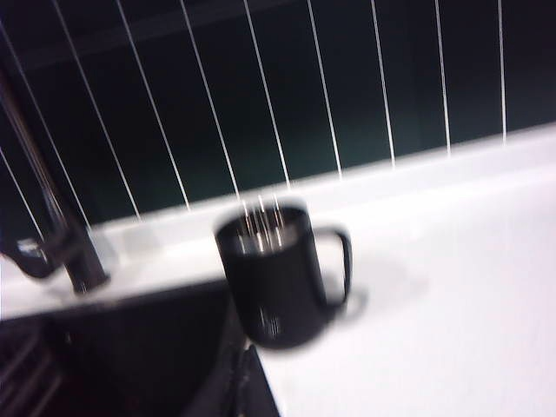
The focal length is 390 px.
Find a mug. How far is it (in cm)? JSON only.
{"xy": [267, 249], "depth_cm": 31.2}
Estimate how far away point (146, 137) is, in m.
0.56
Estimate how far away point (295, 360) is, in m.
0.34
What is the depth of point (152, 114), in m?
0.55
